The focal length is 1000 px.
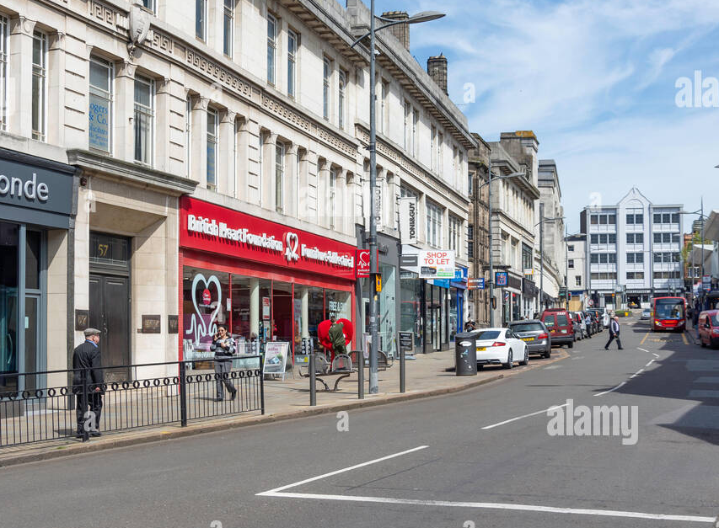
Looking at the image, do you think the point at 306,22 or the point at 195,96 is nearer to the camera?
the point at 195,96

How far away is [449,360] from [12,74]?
25602 mm

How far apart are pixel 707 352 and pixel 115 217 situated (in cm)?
2864

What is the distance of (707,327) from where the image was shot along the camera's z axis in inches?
1841

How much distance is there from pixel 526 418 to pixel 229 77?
13944 millimetres

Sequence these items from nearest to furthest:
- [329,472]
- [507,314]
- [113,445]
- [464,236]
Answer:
[329,472] → [113,445] → [464,236] → [507,314]

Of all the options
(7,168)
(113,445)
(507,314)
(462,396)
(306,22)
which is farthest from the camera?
(507,314)

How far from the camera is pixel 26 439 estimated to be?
14.8 m

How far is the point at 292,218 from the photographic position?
104 ft

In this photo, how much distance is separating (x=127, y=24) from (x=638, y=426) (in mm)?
13967

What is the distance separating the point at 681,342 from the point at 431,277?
21430 millimetres

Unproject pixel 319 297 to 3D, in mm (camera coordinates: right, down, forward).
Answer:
(-1401, 1162, 34609)

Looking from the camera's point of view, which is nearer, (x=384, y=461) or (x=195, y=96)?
(x=384, y=461)

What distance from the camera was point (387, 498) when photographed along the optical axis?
9.70 m

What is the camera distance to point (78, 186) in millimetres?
20523

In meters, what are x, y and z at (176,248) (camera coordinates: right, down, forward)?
(-4.41, -0.37, 24.07)

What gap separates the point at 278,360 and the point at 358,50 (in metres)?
13.2

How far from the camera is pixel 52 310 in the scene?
2002cm

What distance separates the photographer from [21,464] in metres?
13.4

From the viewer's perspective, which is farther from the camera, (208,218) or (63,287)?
(208,218)

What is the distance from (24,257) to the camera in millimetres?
19168

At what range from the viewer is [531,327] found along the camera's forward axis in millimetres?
41180

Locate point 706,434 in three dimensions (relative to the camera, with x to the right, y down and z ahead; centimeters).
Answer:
(504, 248, 1469)
